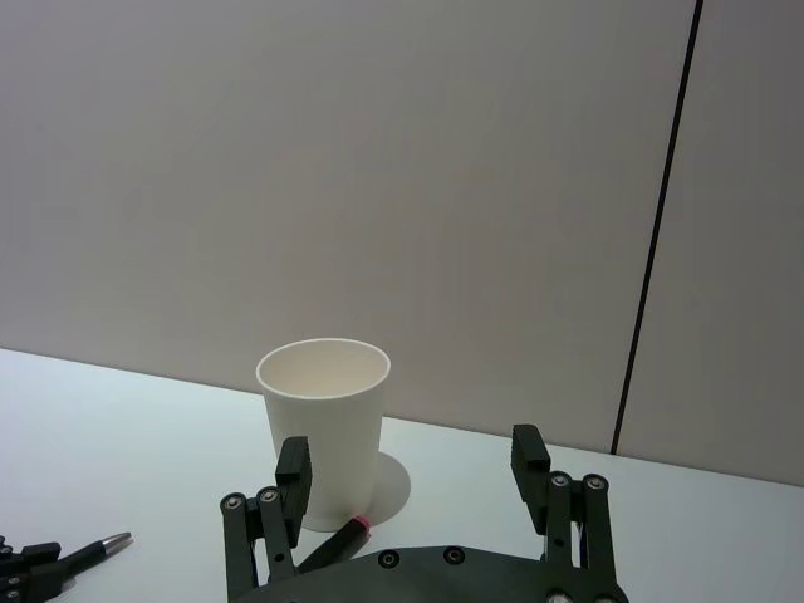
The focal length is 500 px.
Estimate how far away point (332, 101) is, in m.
0.390
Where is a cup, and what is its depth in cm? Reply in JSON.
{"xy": [324, 415], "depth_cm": 30.1}
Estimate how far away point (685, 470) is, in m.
0.414
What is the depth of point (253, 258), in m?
0.468
